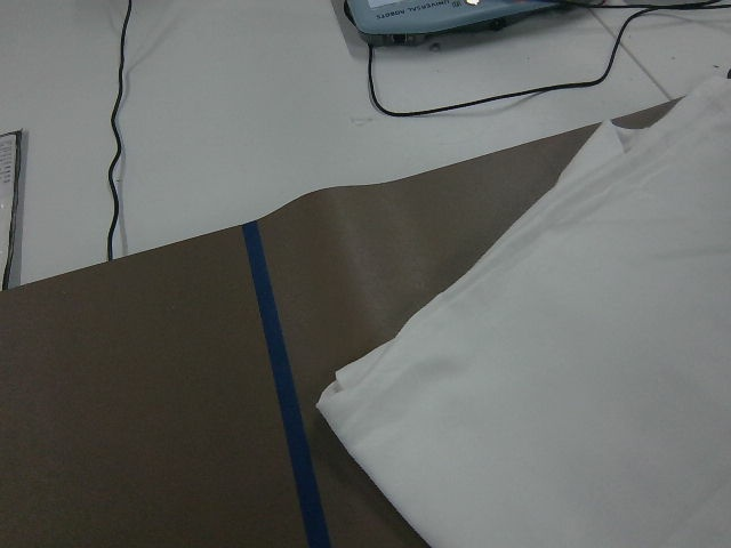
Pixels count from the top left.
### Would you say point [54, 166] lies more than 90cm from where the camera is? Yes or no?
No

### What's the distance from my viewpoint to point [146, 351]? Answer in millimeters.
305mm

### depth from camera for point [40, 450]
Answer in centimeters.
28.0cm

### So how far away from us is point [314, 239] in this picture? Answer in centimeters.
33.5cm

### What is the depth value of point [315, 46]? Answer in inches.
23.6in

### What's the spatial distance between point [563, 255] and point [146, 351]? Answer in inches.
9.8in

